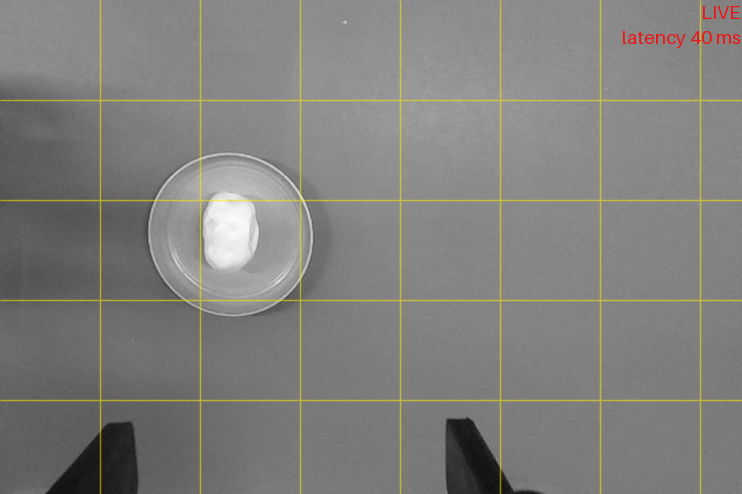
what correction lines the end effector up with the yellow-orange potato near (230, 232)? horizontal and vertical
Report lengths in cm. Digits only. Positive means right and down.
(-9.2, -1.6)

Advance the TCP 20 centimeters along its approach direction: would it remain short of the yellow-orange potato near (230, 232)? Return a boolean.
true

